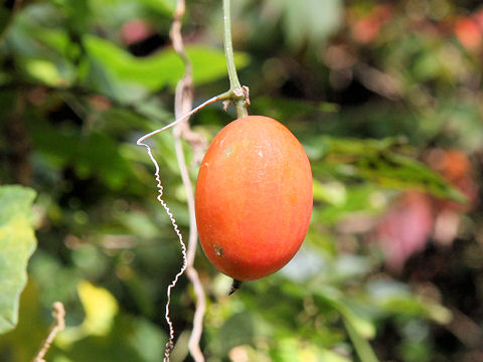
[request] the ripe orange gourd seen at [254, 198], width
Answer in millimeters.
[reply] 40 mm.
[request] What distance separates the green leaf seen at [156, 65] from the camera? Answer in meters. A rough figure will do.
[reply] 0.52 m.
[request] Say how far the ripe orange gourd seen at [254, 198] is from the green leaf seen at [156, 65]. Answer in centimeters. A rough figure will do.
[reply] 22 cm.
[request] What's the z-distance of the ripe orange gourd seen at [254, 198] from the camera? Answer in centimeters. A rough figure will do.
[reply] 32 cm.
